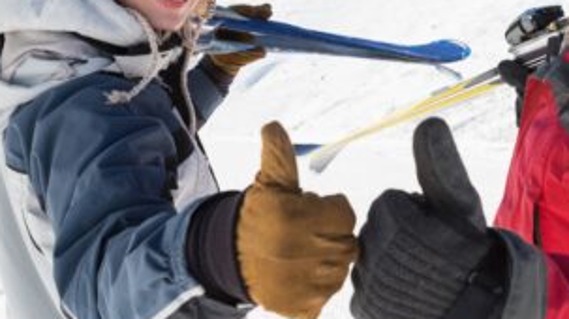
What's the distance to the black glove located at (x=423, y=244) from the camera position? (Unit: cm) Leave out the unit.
96

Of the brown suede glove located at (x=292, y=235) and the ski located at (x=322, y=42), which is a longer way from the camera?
ski

